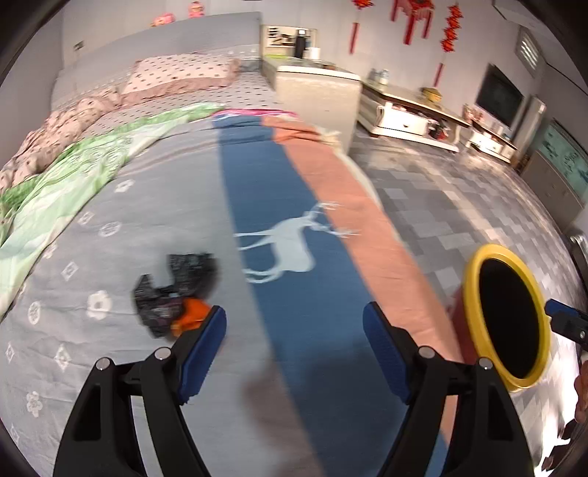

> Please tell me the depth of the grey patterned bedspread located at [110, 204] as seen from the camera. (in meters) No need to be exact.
Approximately 0.3 metres.
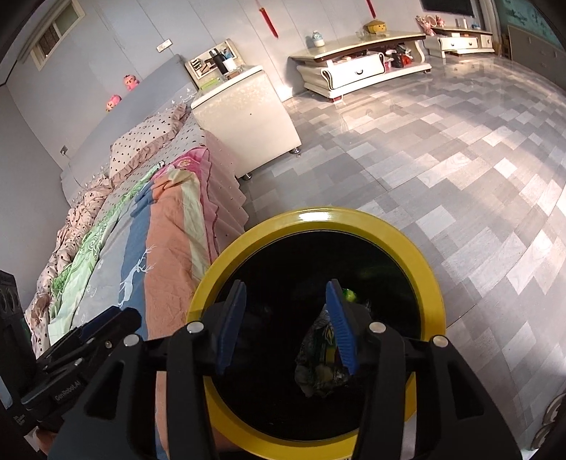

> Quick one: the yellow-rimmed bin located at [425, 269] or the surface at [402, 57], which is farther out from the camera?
The surface at [402, 57].
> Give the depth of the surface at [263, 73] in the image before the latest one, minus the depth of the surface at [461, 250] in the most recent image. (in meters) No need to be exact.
0.6 metres.
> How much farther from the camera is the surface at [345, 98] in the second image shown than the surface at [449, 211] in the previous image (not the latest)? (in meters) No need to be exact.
0.4 metres.
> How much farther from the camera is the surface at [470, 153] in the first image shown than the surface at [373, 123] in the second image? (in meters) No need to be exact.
1.0 metres.
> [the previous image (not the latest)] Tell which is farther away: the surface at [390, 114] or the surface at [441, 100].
The surface at [441, 100].
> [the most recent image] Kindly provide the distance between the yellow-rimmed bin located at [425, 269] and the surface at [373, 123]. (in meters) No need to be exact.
Approximately 1.4 metres.
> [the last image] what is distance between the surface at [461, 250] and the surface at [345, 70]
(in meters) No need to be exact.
Approximately 1.6 metres.
